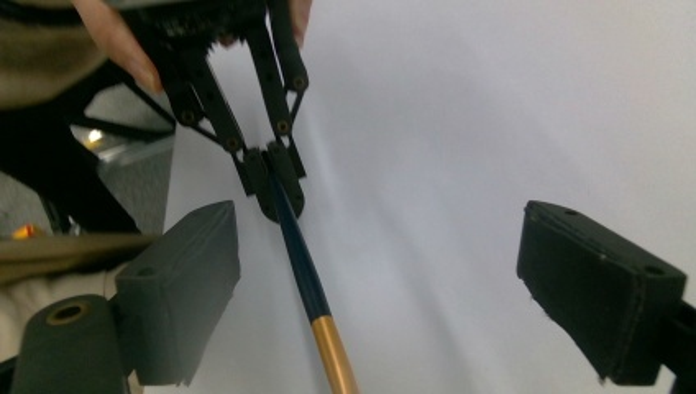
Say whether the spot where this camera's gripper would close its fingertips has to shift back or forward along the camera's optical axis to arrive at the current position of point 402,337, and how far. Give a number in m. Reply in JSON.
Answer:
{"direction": "forward", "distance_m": 0.069}

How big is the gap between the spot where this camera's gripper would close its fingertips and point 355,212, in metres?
0.12

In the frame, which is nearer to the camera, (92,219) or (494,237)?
(494,237)

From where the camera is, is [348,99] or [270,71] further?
[348,99]

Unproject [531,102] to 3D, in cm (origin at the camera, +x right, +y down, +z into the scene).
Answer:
(12.8, -6.5, 24.7)

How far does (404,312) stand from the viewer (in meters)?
0.19

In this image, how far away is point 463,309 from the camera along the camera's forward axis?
182 millimetres

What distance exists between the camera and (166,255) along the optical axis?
0.07 m

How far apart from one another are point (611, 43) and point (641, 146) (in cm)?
9.9

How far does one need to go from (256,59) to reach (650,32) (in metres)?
0.28

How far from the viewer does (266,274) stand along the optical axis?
218 mm

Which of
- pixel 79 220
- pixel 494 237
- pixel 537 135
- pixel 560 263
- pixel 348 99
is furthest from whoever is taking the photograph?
pixel 79 220

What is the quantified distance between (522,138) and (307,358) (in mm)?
188

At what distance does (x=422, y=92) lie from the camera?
0.903 feet

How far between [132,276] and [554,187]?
217 mm

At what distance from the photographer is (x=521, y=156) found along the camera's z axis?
225 mm

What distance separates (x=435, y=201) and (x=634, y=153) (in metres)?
0.12

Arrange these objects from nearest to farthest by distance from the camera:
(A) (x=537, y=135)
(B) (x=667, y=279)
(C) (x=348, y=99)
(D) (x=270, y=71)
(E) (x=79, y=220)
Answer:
(B) (x=667, y=279)
(D) (x=270, y=71)
(A) (x=537, y=135)
(C) (x=348, y=99)
(E) (x=79, y=220)

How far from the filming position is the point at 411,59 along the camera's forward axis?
300mm

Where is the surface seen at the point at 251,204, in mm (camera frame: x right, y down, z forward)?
(-67, 6, 252)

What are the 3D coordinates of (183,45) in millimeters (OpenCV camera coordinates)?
(-71, -65, 152)

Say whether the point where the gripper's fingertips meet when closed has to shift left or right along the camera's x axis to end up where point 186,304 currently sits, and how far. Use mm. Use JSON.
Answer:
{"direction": "left", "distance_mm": 40}

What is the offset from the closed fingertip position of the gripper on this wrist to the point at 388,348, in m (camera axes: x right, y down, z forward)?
(0.012, 0.071, 0.068)

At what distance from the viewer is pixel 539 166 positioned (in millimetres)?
218

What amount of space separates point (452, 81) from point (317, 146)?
0.381 ft

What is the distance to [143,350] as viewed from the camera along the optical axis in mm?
64

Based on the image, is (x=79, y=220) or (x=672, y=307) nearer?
(x=672, y=307)
